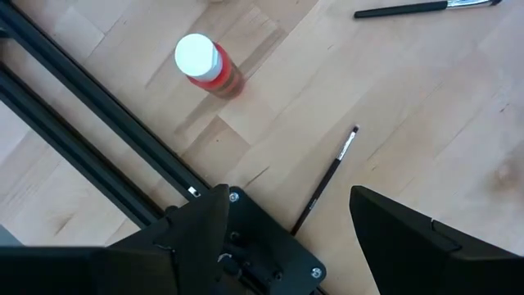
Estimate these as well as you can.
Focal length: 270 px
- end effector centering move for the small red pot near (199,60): left by 5.2 cm and up by 5.2 cm
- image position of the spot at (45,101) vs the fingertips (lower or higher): higher
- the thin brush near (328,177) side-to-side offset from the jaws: right by 5.3 cm
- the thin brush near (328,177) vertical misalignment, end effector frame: down by 6.0 cm
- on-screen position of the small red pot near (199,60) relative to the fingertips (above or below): above
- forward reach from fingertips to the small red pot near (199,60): 8.1 cm
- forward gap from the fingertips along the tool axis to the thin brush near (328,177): 14.3 cm
